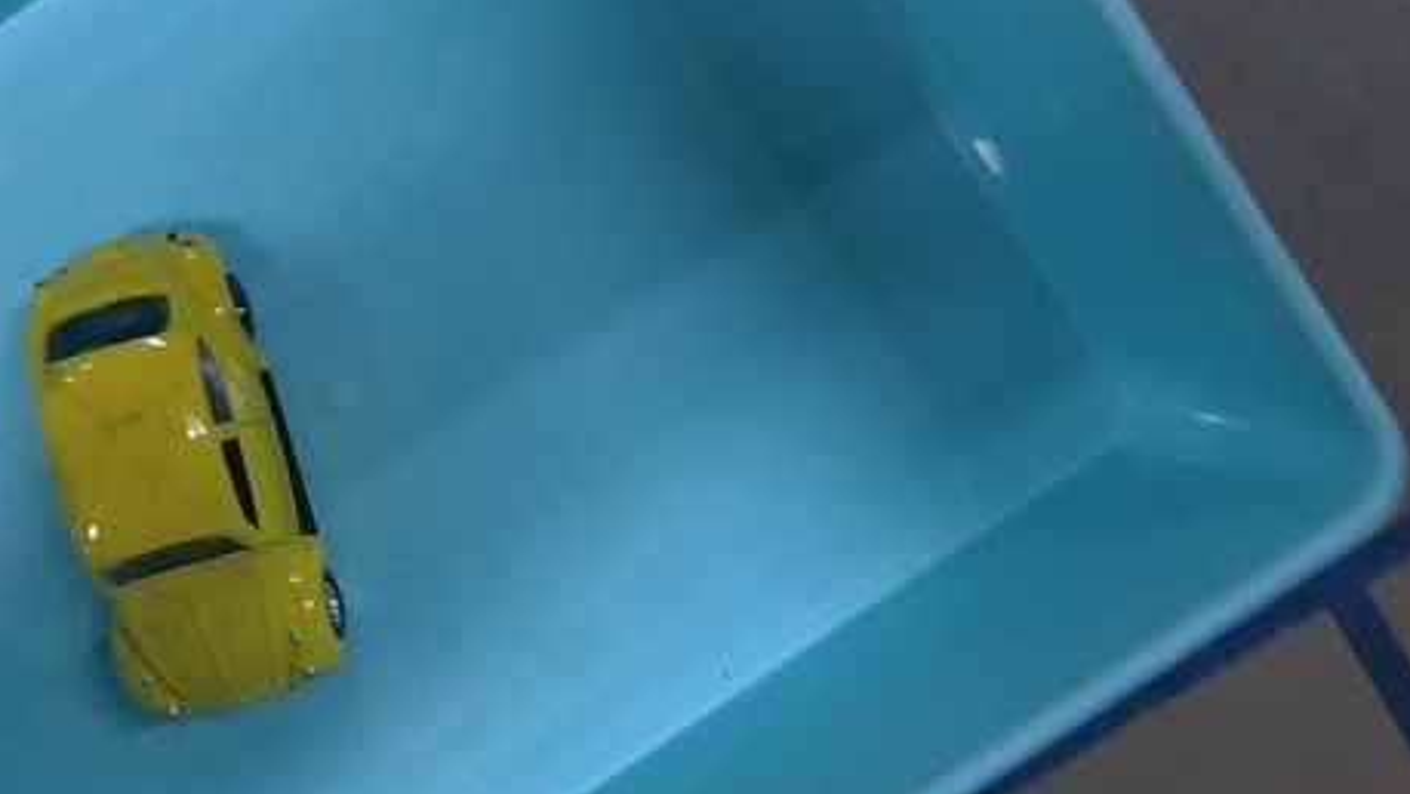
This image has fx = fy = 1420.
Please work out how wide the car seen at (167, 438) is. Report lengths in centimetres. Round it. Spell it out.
five centimetres
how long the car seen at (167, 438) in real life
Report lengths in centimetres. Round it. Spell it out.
eleven centimetres
